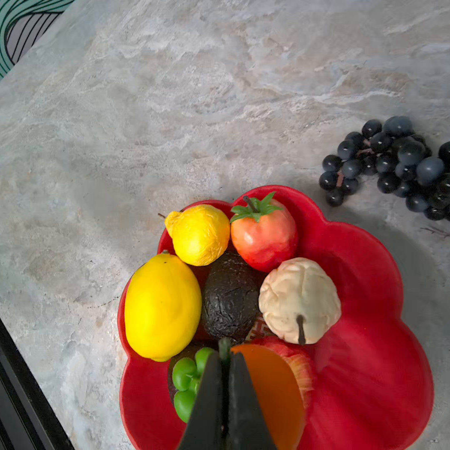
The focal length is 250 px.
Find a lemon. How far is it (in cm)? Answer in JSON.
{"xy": [198, 227], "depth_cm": 21.1}
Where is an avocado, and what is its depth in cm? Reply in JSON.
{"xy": [230, 294], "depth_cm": 22.0}
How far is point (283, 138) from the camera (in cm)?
30.6
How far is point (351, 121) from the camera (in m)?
0.294
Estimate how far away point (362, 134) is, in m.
0.262
